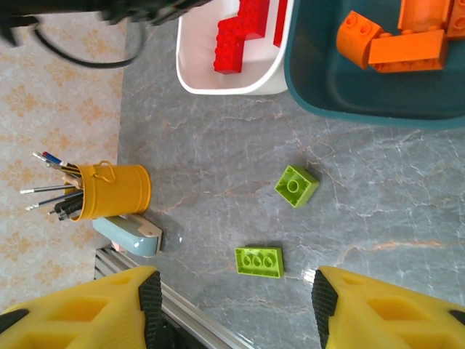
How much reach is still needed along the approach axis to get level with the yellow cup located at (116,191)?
33.5 cm.
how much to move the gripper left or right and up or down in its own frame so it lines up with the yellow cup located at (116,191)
Left by 19.6 cm and down by 16.0 cm.
